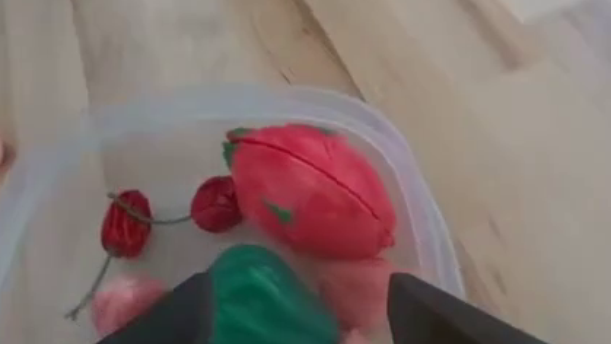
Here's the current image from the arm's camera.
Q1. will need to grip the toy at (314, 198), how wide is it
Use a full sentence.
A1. To fit around the toy at (314, 198), the fingers should spread 5.4 centimetres.

